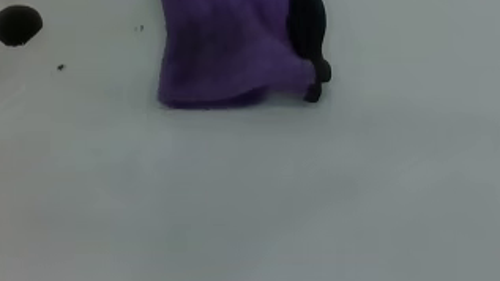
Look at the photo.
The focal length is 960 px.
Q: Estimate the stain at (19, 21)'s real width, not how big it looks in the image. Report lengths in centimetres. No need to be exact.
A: 3 centimetres.
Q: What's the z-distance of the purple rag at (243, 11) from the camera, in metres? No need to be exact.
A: 0.58 metres.
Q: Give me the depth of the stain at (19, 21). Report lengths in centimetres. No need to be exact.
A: 60 centimetres.
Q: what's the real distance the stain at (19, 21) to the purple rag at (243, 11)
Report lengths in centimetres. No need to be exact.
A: 14 centimetres.
